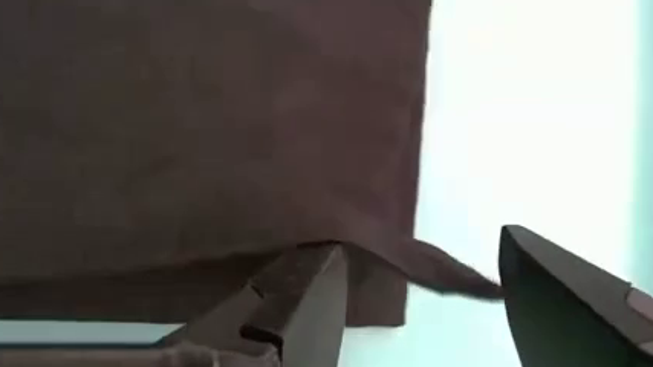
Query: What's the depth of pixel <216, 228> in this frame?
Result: around 6.2 in
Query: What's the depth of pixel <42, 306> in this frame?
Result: around 5.5 in
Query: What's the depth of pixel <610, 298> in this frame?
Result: around 2.6 in
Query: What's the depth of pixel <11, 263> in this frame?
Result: around 5.4 in
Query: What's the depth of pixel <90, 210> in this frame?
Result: around 5.8 in
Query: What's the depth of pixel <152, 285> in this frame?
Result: around 5.9 in
